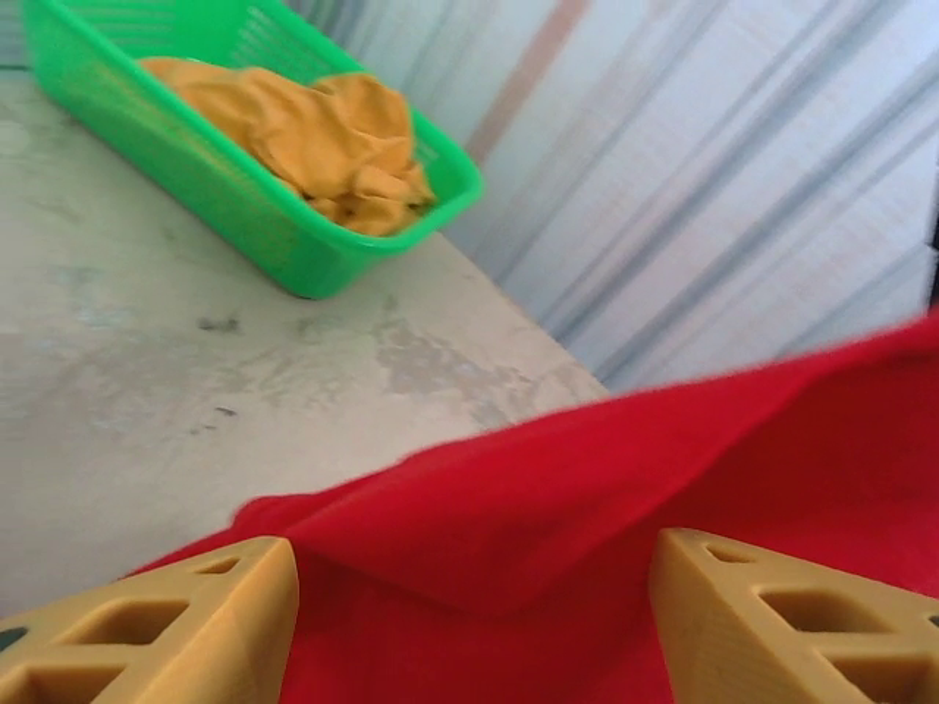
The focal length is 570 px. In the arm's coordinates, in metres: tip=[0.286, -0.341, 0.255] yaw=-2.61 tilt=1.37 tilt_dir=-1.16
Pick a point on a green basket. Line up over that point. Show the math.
Green basket: pixel (85, 43)
Spot straight below the gripper: (451, 571)
Error right in the image ≈ -0.220 m
Error up in the image ≈ 0.367 m
Image right, in the arm's axes = (cos(yaw), sin(yaw)) = (cos(-2.61), sin(-2.61)) = (-0.862, -0.507)
Image up, in the arm's axes = (-sin(yaw), cos(yaw)) = (0.507, -0.862)
Move = error right × image right + error up × image up = -0.220 × (-0.862, -0.507) + 0.367 × (0.507, -0.862) = (0.376, -0.205) m
Goal = tip + move = (0.286, -0.341) + (0.376, -0.205) = (0.662, -0.546) m
Distance to move = √(0.376² + (-0.205)²) = 0.428 m
Lined up before the move (within 0.02 m)? 0.428 ≥ 0.02, so no
